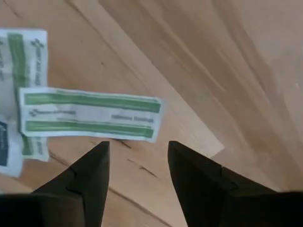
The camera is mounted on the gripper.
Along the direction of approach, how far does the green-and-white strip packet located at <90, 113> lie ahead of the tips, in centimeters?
3.0
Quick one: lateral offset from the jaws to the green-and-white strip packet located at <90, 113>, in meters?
left: 0.031
